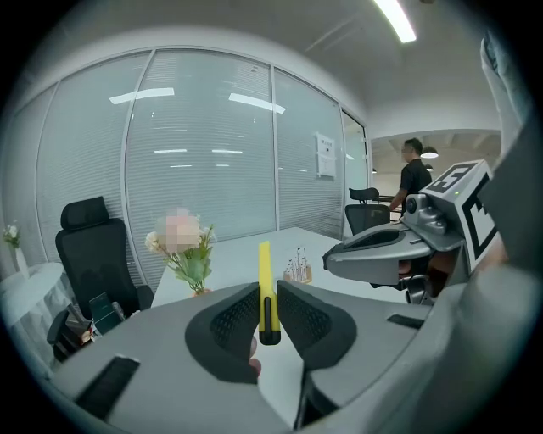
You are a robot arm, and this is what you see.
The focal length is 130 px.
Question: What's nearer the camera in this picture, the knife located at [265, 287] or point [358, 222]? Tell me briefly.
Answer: The knife located at [265, 287] sits closer.

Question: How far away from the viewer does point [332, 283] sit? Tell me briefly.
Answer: 16.0 inches.

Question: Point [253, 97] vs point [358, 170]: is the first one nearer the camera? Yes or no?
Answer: Yes.

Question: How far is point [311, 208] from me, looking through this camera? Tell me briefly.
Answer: Somewhere near 50.9 inches.

